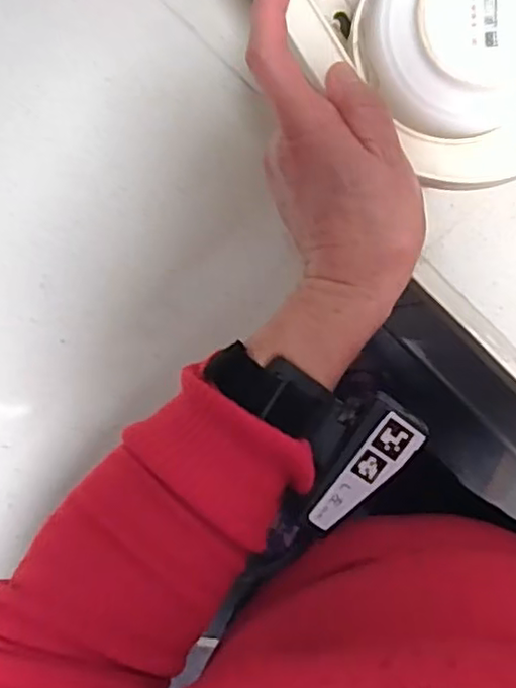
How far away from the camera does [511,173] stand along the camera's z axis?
0.29 metres

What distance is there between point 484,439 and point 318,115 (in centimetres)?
104.9

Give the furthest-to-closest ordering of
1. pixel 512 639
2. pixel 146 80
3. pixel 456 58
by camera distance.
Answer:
pixel 146 80 > pixel 456 58 > pixel 512 639

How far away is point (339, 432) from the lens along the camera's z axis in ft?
0.96

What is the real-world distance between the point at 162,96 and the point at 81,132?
0.209 ft

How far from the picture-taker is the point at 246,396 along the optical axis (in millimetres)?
272

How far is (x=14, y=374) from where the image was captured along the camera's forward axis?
17.90 inches

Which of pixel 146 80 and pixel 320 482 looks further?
pixel 146 80

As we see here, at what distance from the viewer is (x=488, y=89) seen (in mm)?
279

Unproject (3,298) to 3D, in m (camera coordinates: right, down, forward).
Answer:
(-0.181, -0.034, 0.458)

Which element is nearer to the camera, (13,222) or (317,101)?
(317,101)

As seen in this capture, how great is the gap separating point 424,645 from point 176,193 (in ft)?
1.07

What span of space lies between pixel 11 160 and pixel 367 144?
11.57 inches

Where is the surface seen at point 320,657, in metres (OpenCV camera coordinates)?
(0.022, 0.107, 0.232)

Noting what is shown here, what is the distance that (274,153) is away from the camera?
0.29 m

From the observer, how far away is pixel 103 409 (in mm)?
456

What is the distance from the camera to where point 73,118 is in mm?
450

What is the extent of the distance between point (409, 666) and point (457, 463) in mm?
1036

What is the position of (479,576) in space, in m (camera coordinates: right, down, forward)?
(0.112, 0.116, 0.333)

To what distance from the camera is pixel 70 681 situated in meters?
0.24

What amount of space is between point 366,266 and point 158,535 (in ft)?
0.46

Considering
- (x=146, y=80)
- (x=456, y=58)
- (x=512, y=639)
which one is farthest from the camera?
(x=146, y=80)
